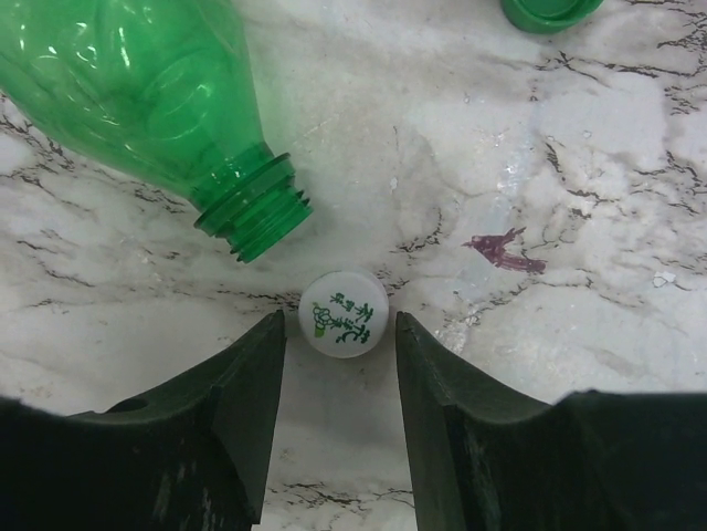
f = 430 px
Were the bottle at pixel (138, 83) exchanged with an item placed at the very middle of the picture, in which direction, left or right, would the bottle at pixel (138, 83) be carried?

right

When passing the bottle at pixel (138, 83) over to the small white cap at pixel (345, 309), does the object travel rightward in the photo?

yes

If a photographer sorted just the small white cap at pixel (345, 309) and the bottle at pixel (138, 83) into near and far layers, would the small white cap at pixel (345, 309) go in the background or the foreground?

the background

If y grows downward from the top of the photo, does the dark green cap at pixel (544, 21) have a bigger y than the small white cap at pixel (345, 309)?

no

Looking from the camera, on which side of the dark green cap at pixel (544, 21) would you fail to find the small white cap at pixel (345, 309), left or right?

right

If the dark green cap at pixel (544, 21) had to be moved to sit on the centre marker, should it go right or left?

left

